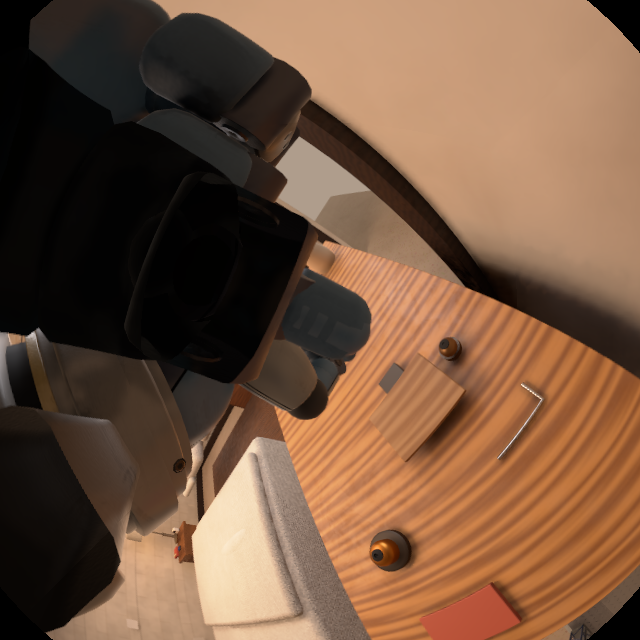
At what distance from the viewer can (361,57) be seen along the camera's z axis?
0.638 feet

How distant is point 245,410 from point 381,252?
240.7 centimetres

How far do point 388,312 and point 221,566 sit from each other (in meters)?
2.197

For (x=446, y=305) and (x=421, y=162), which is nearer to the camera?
(x=421, y=162)

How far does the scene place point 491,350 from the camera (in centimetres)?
35.9

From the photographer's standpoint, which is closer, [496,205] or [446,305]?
[496,205]

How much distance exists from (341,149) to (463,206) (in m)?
0.277

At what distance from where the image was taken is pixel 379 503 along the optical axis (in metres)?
0.394

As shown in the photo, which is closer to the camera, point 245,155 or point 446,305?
point 245,155

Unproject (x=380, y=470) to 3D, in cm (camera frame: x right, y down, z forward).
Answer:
(12.2, 30.4, 43.5)

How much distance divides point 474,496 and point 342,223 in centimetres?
359.1

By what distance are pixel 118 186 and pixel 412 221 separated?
675mm

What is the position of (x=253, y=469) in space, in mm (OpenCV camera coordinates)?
(-441, 990, 1422)

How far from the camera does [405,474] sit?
38.8 centimetres

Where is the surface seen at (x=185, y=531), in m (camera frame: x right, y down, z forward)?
(-1.859, 2.923, 2.237)

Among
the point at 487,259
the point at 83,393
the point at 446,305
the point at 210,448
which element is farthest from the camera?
the point at 210,448

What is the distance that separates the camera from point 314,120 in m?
0.368

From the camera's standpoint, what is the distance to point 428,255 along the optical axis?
1.833 meters

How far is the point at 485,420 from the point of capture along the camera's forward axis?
1.046 feet

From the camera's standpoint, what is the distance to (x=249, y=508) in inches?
48.20

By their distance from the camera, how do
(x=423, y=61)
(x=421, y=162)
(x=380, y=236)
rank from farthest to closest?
1. (x=380, y=236)
2. (x=421, y=162)
3. (x=423, y=61)

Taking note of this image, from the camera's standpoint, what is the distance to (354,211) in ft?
10.797

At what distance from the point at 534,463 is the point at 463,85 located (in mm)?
493
